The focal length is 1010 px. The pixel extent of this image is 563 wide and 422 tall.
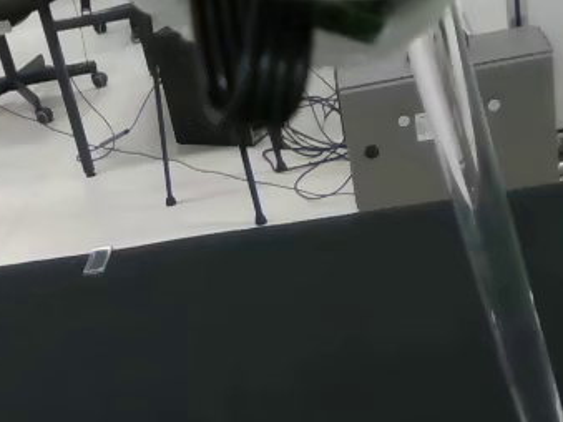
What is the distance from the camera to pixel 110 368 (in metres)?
0.70

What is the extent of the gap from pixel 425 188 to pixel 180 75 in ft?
3.55

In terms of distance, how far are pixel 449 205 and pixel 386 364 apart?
0.23 metres

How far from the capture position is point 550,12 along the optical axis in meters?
2.43

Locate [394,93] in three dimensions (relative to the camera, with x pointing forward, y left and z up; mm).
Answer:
(2244, -241, 251)

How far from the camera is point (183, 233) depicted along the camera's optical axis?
2.71m

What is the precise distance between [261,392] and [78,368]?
146 mm

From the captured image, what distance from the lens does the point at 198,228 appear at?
8.919 ft

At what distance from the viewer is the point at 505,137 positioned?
2.27m

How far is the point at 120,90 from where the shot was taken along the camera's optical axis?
393.5 centimetres

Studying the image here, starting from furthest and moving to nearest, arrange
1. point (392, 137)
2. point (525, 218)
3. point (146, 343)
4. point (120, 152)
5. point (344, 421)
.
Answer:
point (120, 152)
point (392, 137)
point (525, 218)
point (146, 343)
point (344, 421)

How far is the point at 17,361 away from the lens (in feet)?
2.39

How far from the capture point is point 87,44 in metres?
4.71

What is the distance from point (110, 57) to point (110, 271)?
3.70m

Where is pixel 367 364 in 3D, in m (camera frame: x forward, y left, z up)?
(0.647, -0.055, -0.098)

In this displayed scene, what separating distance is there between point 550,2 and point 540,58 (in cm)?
27.0

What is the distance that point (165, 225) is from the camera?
2.78m

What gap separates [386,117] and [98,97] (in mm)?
1912

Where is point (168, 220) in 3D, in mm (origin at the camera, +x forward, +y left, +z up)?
(2806, 313, -24)

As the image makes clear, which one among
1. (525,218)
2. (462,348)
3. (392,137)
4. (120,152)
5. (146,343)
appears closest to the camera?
(462,348)

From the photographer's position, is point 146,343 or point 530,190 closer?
point 146,343

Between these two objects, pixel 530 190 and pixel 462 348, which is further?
pixel 530 190

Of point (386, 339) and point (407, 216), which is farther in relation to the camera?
point (407, 216)
